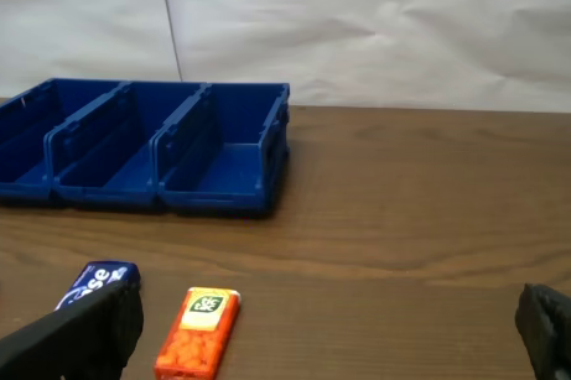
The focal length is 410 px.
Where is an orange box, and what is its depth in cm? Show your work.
Pixel: (193, 348)
Edges: (172, 327), (225, 345)
Apparent span = √((225 − 172)² + (345 − 327)²) = 56 px
Real span ≈ 3.7 cm
Distance = focal length × real span ÷ apparent span = 410 × 3.7 ÷ 56 = 27.1 cm
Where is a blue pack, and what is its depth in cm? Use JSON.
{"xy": [103, 272], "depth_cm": 29.7}
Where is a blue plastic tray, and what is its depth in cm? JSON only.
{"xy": [177, 125], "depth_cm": 37.6}
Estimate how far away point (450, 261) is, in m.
0.34
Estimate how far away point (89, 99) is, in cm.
48.0
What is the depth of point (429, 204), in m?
0.41
